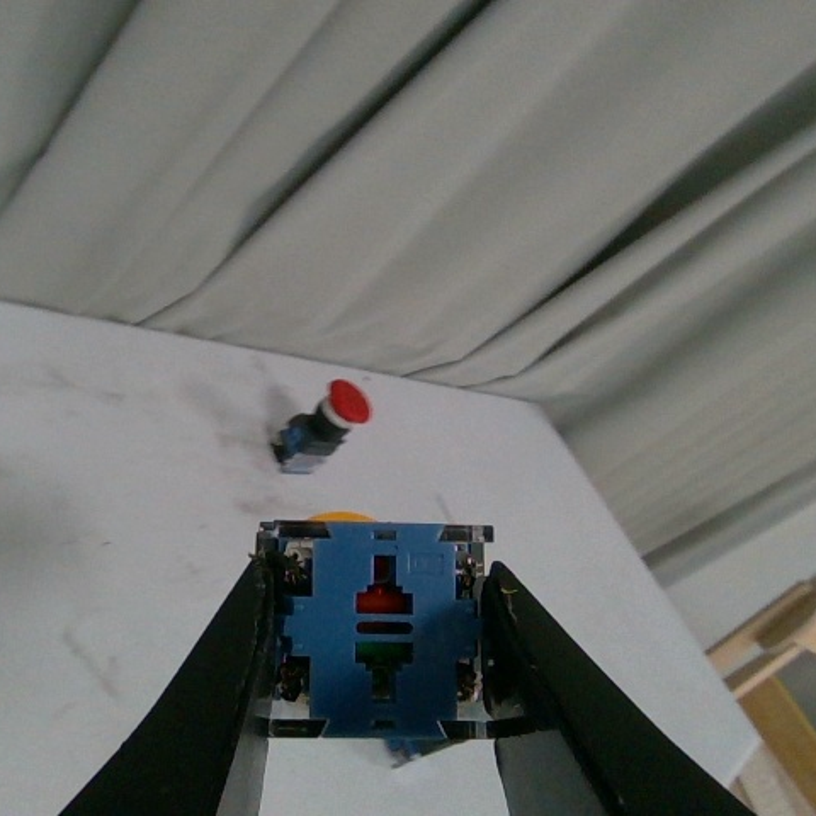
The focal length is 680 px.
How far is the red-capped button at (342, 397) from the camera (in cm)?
47.5
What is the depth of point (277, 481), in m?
0.492
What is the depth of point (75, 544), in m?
0.353
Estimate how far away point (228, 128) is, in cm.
32.6
